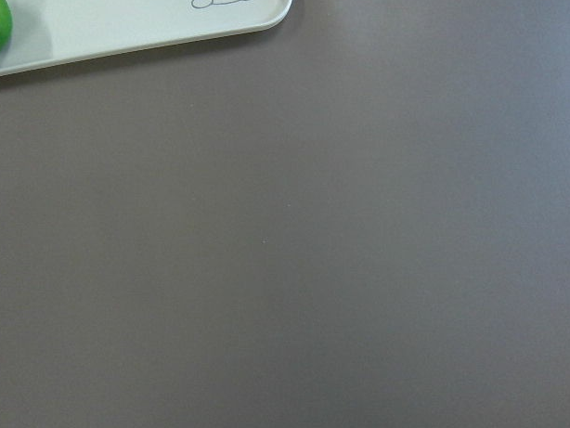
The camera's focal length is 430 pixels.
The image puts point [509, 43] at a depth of 15.5 inches.
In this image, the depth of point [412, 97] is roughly 14.9 inches.
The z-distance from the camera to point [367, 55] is 15.2 inches.
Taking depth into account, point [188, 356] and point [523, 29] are 16.2 inches apart.
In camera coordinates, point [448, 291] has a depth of 13.8 inches.
